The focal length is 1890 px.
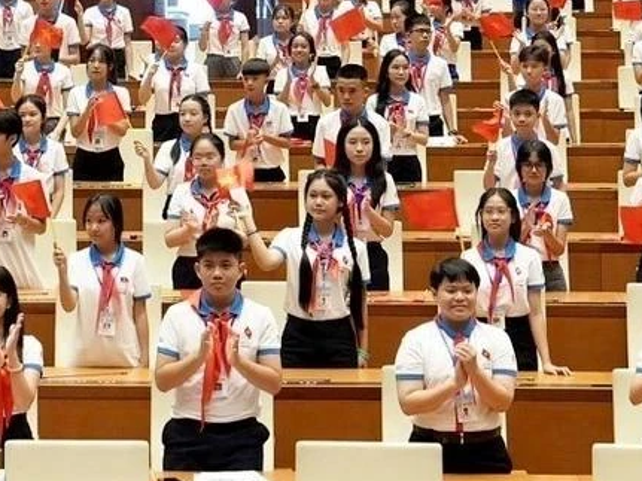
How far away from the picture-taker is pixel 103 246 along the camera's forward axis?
22.8 feet

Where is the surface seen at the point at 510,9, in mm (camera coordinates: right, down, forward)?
(1405, -1715, 14060)

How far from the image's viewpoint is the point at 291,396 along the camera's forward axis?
6704mm

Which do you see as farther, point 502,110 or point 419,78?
point 419,78

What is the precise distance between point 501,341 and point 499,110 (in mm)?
3088

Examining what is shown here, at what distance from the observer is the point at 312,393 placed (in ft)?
22.0

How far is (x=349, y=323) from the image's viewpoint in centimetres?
705

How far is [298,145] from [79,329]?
3182 millimetres

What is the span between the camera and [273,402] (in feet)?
21.4

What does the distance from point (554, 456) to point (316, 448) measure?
5.78 ft

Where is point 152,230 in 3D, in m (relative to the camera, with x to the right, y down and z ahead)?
(-0.74, -0.05, 8.25)

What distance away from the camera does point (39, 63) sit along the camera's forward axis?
10740mm

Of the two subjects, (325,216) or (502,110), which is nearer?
(325,216)

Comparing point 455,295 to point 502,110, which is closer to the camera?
point 455,295

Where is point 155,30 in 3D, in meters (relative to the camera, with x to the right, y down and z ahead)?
(-0.91, -1.15, 10.34)

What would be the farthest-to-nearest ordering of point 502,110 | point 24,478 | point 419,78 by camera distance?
point 419,78 → point 502,110 → point 24,478

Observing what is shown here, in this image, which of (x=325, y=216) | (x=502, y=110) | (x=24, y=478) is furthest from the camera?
(x=502, y=110)

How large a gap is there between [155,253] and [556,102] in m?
2.66

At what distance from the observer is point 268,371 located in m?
5.86

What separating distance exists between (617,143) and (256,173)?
2.18 m

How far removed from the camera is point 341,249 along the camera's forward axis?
6.97m

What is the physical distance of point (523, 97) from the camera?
8.48 metres

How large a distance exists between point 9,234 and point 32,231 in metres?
0.10
